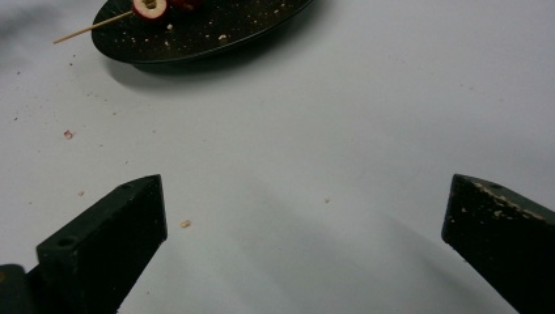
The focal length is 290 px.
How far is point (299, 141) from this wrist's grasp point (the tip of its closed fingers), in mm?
44

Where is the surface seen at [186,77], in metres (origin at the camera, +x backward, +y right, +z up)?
(-0.209, -0.067, 0.058)

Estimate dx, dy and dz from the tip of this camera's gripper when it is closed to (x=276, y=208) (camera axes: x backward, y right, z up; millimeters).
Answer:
(-21, -9, -18)

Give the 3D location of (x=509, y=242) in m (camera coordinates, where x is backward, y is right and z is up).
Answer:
(-0.066, 0.055, -0.020)

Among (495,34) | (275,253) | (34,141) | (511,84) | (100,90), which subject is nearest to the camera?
(275,253)

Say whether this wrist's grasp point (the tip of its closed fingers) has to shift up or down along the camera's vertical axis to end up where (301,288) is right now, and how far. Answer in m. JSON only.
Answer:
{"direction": "down", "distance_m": 0.045}

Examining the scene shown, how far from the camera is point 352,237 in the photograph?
0.119 meters

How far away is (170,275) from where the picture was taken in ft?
0.406

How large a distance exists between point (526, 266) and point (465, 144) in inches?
3.30

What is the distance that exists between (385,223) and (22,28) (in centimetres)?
43.8

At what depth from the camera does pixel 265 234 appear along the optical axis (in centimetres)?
12.7

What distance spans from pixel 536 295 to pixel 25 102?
0.323m

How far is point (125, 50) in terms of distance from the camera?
21.2 centimetres

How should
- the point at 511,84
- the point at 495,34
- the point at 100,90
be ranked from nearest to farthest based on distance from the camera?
the point at 511,84 < the point at 495,34 < the point at 100,90

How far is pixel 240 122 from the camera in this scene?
0.171m

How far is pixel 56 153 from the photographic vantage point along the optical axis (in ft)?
0.611

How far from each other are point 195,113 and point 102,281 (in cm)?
13.6

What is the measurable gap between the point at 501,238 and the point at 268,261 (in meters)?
0.081

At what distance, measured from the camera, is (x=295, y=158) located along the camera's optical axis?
148mm

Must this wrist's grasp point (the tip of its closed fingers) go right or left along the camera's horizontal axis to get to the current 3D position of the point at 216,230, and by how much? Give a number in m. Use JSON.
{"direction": "left", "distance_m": 0.037}

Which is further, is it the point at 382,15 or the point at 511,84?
the point at 382,15

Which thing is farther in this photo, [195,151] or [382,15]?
[382,15]

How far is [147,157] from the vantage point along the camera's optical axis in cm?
16.9

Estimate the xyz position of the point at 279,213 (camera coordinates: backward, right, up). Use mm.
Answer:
(-131, 1, -26)

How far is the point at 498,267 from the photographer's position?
2.76 inches

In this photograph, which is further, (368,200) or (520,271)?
(368,200)
